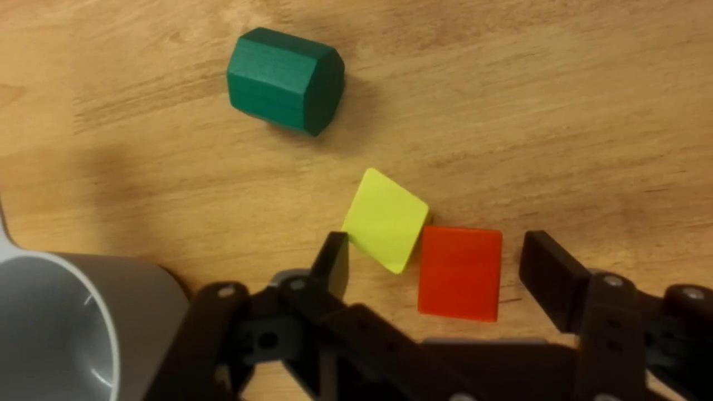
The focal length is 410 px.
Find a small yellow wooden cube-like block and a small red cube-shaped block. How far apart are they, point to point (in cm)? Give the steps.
Small yellow wooden cube-like block: pixel (387, 215), depth ~ 15.6 cm
Small red cube-shaped block: pixel (459, 283), depth ~ 14.6 cm
Gap across the image ~ 3.5 cm
Depth gap = 15.6 - 14.6 = 1.0 cm
Straight-line distance = sqrt(gap across the image**2 + depth gap**2) = sqrt(3.5**2 + 1.0**2) = 3.6 cm
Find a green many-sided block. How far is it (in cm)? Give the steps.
Position in the image: (286, 68)
Opposite edges: (229, 62), (340, 96)
Apparent size = sqrt((340 - 229)**2 + (96 - 62)**2) = 116 px
Real size ~ 5.0 cm
Depth = focal length * real size / apparent size = 410 * 5.0 / 116 = 17.7 cm
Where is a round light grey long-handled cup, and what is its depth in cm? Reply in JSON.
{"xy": [75, 363], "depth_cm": 20.7}
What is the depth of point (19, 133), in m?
0.239
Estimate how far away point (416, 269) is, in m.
0.182
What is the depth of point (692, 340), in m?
0.110
